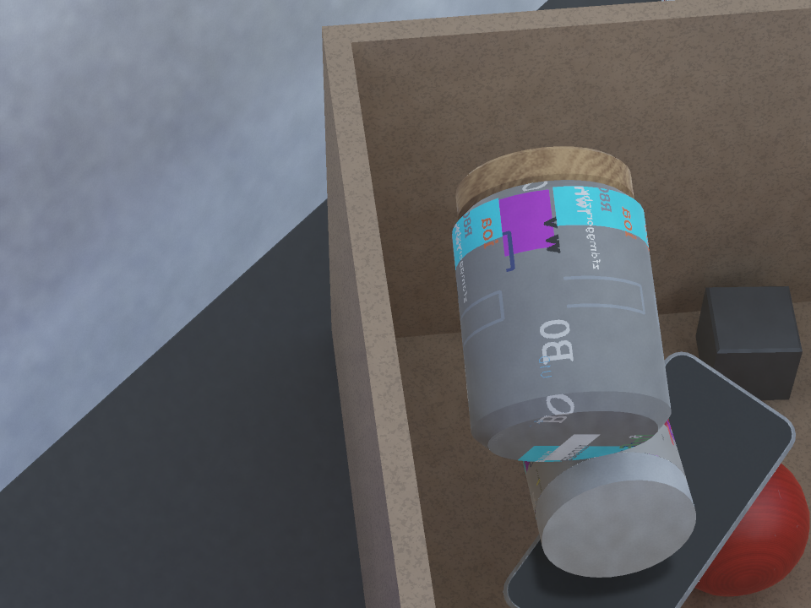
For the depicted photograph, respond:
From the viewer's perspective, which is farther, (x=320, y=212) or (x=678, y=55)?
(x=320, y=212)

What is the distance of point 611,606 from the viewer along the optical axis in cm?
84.8

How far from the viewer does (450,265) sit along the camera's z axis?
3.204ft

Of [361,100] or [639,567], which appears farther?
[361,100]

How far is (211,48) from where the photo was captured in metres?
1.061

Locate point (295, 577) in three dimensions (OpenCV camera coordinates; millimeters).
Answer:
(-54, 134, 925)

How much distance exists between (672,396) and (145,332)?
40.3 centimetres

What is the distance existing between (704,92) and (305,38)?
31.9cm

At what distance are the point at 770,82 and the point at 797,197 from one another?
89mm

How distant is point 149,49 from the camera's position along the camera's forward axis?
1012 millimetres

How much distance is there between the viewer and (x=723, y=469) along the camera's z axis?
0.864 meters

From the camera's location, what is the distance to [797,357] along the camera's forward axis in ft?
3.163

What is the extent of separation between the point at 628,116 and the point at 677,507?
0.210 metres

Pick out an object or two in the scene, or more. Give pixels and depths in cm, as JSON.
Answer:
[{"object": "cube", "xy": [751, 338], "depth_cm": 96.4}]

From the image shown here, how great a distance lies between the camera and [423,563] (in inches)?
26.58

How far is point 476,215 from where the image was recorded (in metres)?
0.757

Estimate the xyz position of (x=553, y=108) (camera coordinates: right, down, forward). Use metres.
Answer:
(0.071, -0.093, 0.897)

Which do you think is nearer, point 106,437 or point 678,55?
point 678,55
